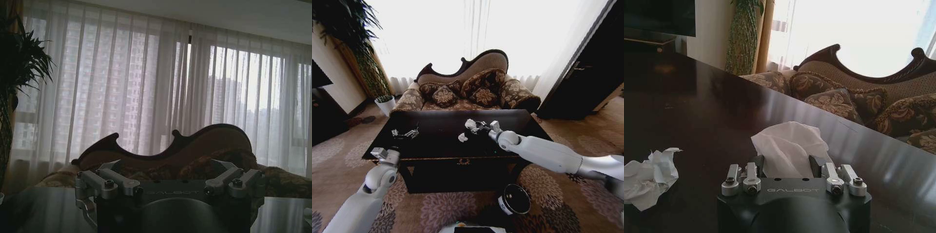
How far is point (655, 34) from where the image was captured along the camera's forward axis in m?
1.980

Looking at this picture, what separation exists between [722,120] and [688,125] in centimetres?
5.1

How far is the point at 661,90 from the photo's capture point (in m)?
0.371

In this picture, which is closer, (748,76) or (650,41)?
(748,76)

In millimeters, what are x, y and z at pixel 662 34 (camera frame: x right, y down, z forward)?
(-1241, -901, 2024)

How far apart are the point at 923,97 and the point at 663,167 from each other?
52.12 inches

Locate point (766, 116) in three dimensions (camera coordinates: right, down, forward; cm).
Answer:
(-2.1, -0.3, 34.1)

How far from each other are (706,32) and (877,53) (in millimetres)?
1969

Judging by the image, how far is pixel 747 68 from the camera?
1991 millimetres

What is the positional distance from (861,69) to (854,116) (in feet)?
3.383

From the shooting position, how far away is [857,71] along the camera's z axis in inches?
77.60

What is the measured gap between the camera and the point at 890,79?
1.339 m

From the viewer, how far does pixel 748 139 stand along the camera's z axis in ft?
0.869

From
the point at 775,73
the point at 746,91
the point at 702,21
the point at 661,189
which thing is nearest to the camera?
the point at 661,189

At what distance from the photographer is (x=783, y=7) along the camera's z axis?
2272 millimetres

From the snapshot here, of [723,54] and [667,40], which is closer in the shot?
[667,40]

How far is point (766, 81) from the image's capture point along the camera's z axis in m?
1.337

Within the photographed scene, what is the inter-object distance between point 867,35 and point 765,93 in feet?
5.924

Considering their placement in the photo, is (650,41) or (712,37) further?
(712,37)

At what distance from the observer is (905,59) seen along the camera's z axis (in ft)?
5.590

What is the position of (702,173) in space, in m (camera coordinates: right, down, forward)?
(-0.078, 0.059, 0.196)

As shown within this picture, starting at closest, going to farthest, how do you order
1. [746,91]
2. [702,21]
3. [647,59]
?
1. [746,91]
2. [647,59]
3. [702,21]

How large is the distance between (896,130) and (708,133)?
1.139 metres
